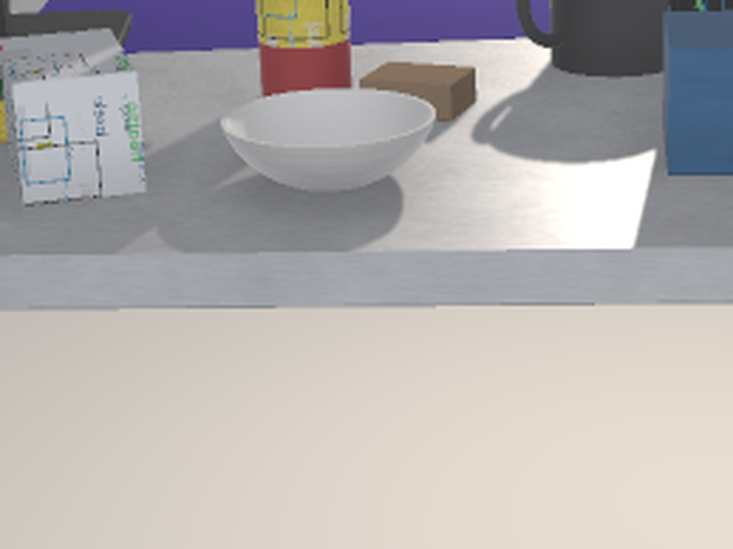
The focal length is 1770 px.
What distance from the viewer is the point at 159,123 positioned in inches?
44.11

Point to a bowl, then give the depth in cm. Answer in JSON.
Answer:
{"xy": [329, 125], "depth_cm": 104.0}

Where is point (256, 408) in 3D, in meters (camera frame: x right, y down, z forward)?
(-0.172, 0.208, 2.784)

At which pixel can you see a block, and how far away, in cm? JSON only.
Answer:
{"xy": [711, 94], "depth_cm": 96.1}

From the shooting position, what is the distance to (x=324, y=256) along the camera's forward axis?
88.5 cm

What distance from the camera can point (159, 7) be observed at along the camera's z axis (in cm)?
145.1

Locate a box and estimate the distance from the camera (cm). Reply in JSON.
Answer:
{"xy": [428, 83], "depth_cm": 109.3}

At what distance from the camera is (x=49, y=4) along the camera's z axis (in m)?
1.479

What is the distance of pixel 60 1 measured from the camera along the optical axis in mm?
1488

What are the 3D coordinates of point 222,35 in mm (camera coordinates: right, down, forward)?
(-110, -182, 1345)

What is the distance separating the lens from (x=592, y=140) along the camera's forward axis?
104.9 cm

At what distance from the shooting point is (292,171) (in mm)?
951

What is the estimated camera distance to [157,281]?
89.6 centimetres
